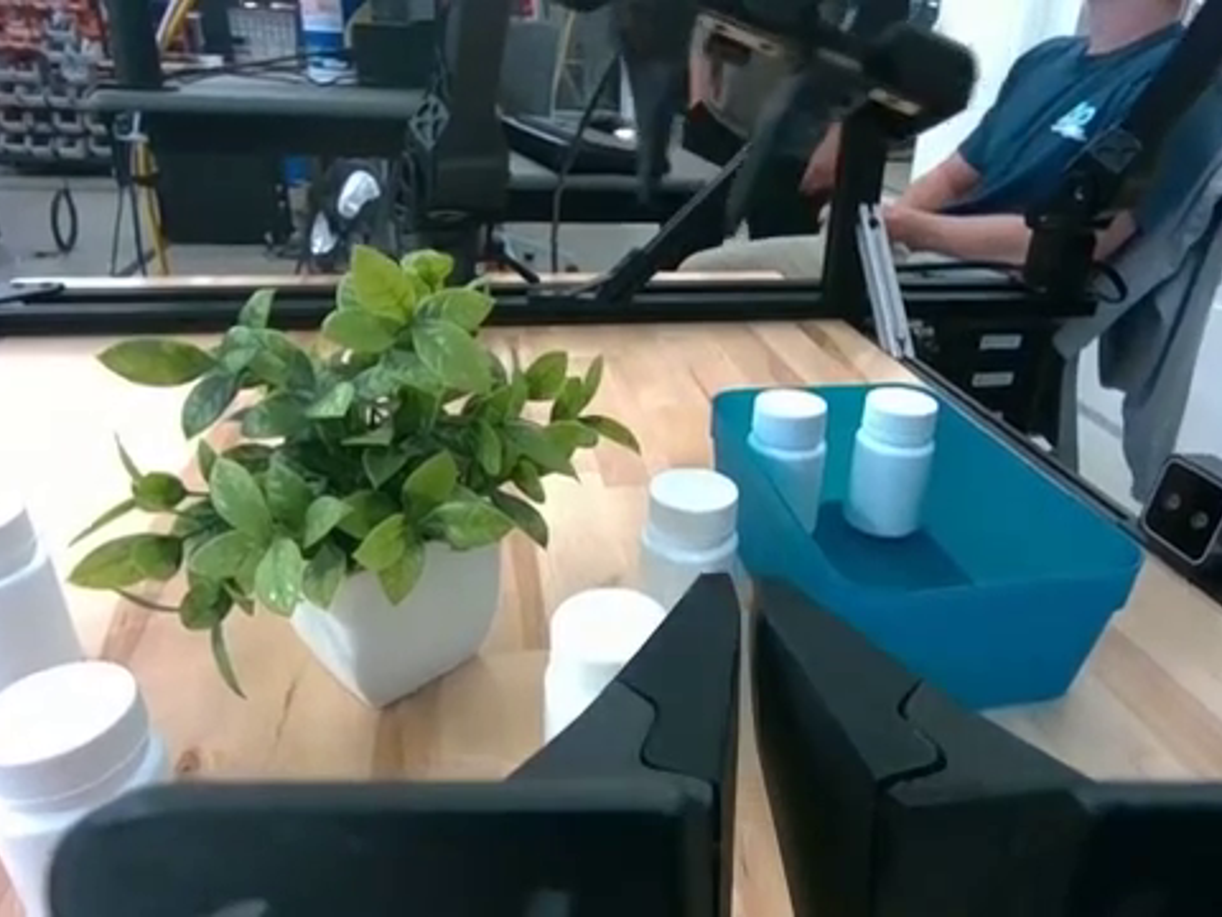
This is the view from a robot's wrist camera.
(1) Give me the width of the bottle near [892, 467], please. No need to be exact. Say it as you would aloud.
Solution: Forty-one millimetres
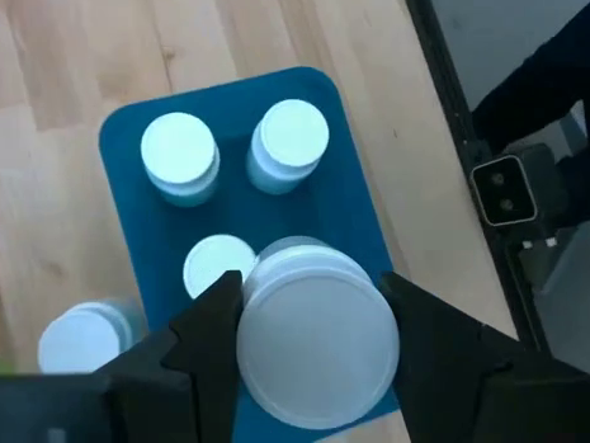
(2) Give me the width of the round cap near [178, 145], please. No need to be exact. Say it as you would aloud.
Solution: Thirty-four millimetres
